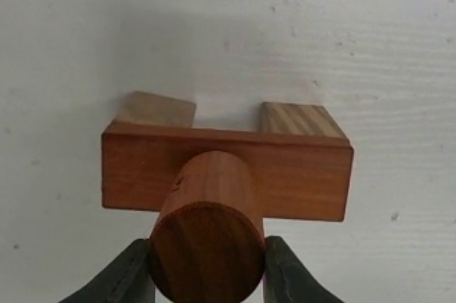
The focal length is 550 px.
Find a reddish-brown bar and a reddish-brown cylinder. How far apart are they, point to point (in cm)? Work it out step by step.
Reddish-brown bar: at (304, 180), depth ≈ 19.8 cm
Reddish-brown cylinder: at (209, 243), depth ≈ 13.5 cm
Offset in the image plane ≈ 3.5 cm
Depth offset = 19.8 - 13.5 = 6.3 cm
Total distance = √(offset in the image plane² + depth offset²) = √(3.5² + 6.3²) = 7.2 cm
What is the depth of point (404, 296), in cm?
30.1
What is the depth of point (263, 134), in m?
0.199
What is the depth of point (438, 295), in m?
0.301
